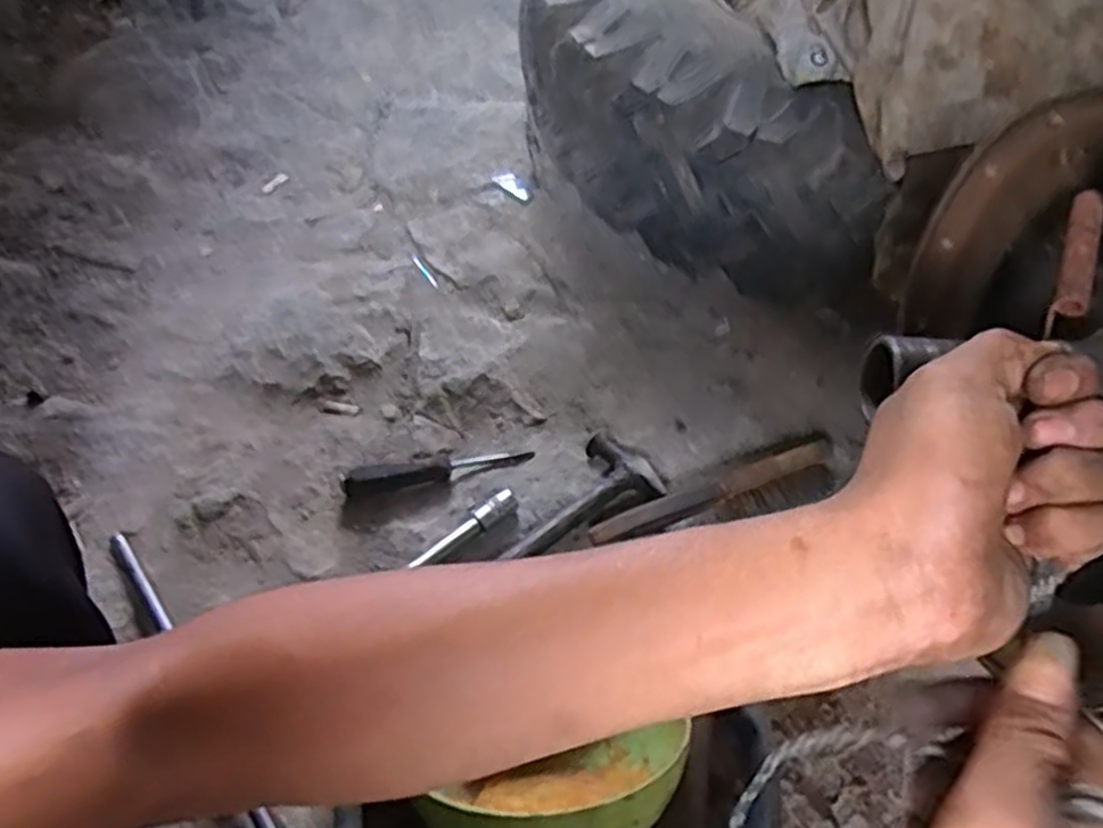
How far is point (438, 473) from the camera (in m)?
0.723
